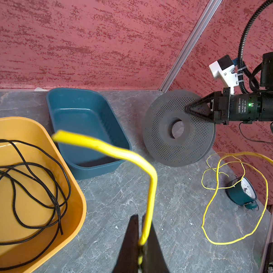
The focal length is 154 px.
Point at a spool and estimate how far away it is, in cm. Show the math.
Position in the image: (178, 151)
Endpoints: (158, 96), (194, 162)
Span in pixels = sqrt((194 - 158)**2 + (162 - 96)**2) = 75 px
Real span ~ 19.0 cm
Depth = focal length * real span / span in pixels = 154 * 19.0 / 75 = 39.0 cm
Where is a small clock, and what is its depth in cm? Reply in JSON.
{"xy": [242, 195], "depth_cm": 51.2}
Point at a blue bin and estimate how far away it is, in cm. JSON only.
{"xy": [112, 127], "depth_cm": 44.8}
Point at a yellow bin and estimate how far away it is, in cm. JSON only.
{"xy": [77, 189], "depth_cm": 26.8}
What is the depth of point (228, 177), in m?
0.63
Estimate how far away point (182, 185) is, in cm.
48.2
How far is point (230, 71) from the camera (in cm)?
34.9
